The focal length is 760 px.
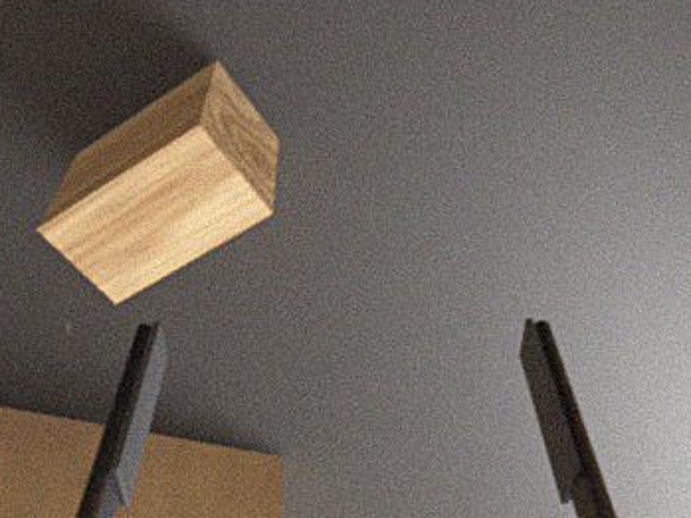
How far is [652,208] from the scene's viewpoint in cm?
25.8

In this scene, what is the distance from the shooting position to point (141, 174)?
194 mm

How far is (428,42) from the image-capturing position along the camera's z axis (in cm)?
22.1

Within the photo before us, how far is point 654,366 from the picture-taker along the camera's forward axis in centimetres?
30.2

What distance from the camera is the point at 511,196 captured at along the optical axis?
253 mm

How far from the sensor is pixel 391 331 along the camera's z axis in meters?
0.29

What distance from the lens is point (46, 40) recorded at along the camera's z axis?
0.22 m

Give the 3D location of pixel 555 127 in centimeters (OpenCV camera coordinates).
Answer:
(6.6, -4.1, 23.9)

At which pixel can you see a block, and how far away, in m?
[165,186], 0.197 m

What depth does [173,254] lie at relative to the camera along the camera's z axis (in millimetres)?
209
